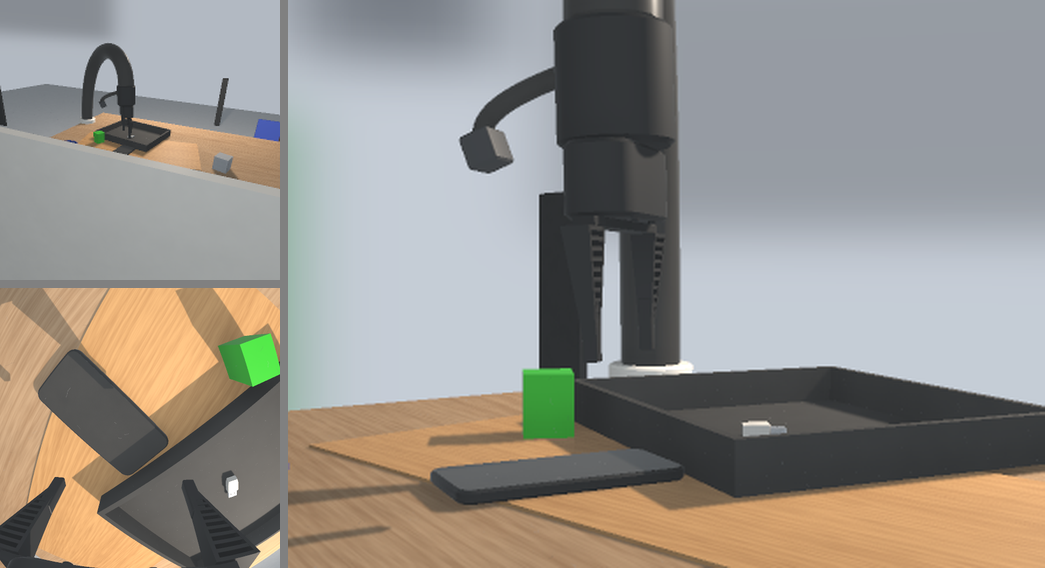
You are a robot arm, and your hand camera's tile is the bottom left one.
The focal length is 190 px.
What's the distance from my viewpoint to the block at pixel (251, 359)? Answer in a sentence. The block at pixel (251, 359) has a depth from the camera of 13.3 centimeters.
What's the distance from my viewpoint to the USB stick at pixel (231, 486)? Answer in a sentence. The USB stick at pixel (231, 486) has a depth from the camera of 22.2 centimeters.
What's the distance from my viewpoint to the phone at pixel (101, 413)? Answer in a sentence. The phone at pixel (101, 413) has a depth from the camera of 19.3 centimeters.
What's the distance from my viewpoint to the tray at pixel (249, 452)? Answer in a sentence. The tray at pixel (249, 452) has a depth from the camera of 21.6 centimeters.
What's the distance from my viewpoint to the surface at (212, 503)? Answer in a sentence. The surface at (212, 503) has a depth from the camera of 24.6 centimeters.
